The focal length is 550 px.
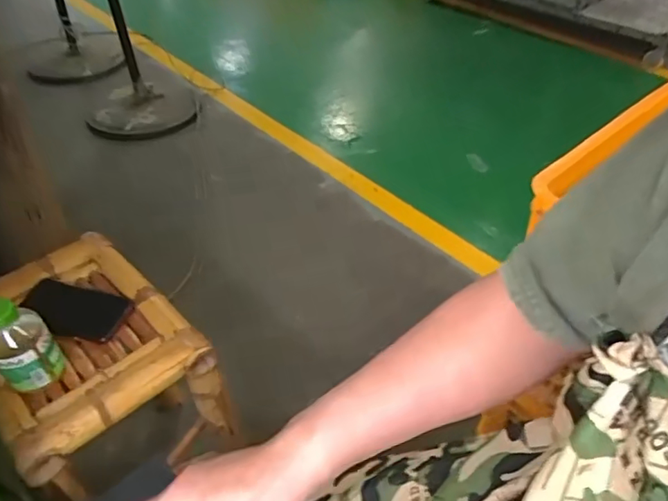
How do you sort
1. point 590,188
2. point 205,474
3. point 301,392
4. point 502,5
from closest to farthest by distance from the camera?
point 590,188
point 205,474
point 301,392
point 502,5

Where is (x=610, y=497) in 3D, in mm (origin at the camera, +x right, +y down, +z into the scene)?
(131, 117, 251)

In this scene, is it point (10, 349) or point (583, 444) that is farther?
point (10, 349)

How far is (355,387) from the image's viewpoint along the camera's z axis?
39.9cm

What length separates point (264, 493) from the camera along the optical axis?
1.197 ft

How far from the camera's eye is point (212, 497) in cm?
37.2

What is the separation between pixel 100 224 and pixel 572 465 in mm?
1913

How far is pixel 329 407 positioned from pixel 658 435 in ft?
0.757

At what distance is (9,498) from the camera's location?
74.9 centimetres

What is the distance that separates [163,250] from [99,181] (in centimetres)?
33.1

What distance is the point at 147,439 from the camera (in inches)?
47.69

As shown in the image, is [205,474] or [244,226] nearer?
[205,474]

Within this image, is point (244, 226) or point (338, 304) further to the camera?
point (244, 226)

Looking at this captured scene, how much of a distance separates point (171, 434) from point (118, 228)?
96.0 cm

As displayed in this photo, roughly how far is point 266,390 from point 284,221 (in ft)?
3.486

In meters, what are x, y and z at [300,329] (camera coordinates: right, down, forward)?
(-0.087, 0.209, 1.449)

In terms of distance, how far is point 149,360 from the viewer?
29.79 inches

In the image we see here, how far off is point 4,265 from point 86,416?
1477 millimetres

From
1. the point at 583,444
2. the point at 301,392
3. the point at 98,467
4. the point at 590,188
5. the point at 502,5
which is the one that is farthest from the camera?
the point at 502,5

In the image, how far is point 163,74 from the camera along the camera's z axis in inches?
92.43

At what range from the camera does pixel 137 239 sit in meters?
2.013

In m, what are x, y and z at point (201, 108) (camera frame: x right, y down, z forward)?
(-0.498, -0.533, 2.086)

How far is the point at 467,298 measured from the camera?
41.6cm
